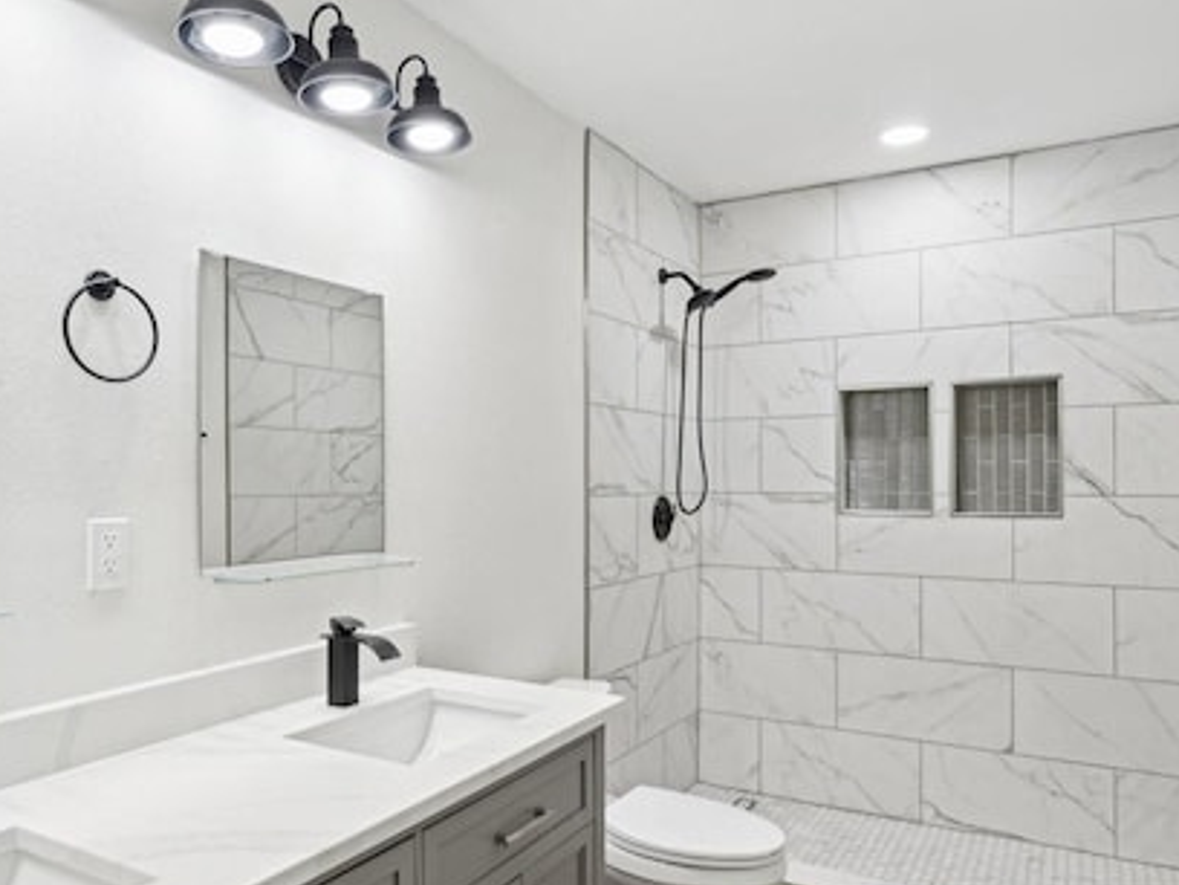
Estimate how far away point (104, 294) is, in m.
1.605
